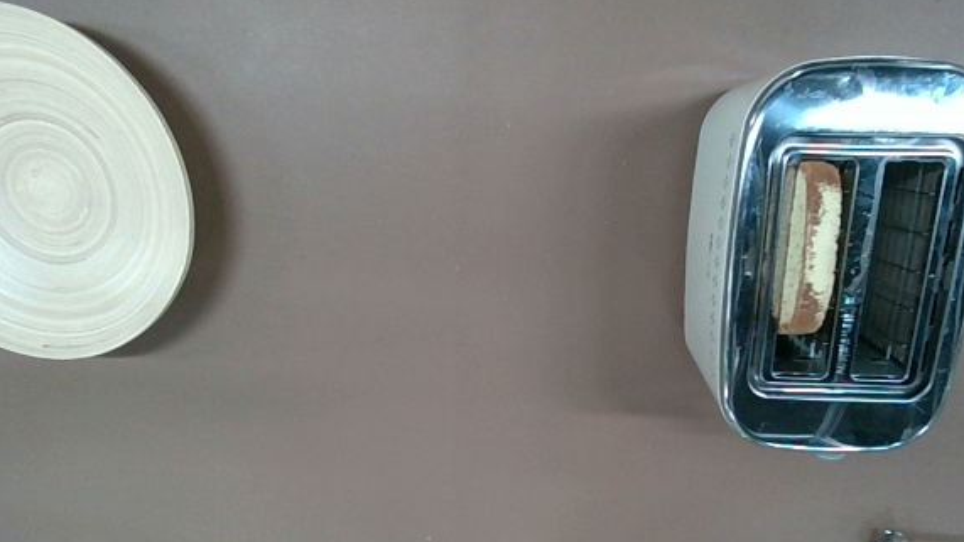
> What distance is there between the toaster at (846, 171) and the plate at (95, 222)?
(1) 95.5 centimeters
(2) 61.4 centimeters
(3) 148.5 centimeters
2
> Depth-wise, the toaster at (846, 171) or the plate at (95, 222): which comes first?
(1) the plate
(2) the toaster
2
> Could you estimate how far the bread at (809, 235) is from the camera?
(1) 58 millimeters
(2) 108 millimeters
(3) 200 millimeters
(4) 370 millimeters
4
